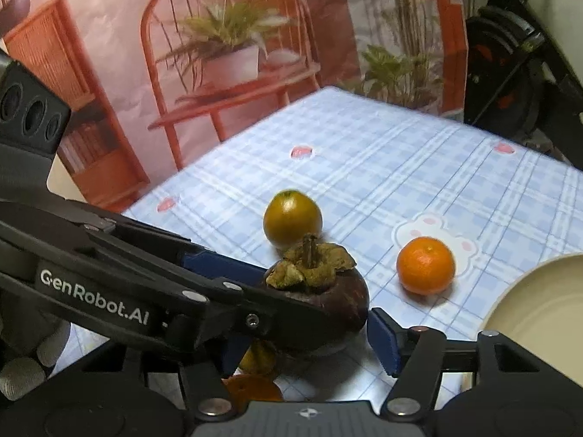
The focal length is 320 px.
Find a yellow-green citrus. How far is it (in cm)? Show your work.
Pixel: (292, 218)
Edges: (264, 232), (317, 205)
Span in pixels = √((317 − 264)² + (232 − 205)²) = 59 px
Physical span ≈ 4.2 cm
Distance from the camera = focal length × physical span / span in pixels = 320 × 4.2 / 59 = 22.8 cm
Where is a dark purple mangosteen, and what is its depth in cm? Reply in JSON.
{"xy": [332, 304], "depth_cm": 12.1}
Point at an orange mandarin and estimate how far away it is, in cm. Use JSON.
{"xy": [426, 265], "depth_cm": 17.5}
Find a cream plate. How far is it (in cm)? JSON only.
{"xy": [578, 308], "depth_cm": 14.1}
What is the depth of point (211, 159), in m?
0.378
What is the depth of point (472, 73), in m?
0.915
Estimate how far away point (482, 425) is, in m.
0.043
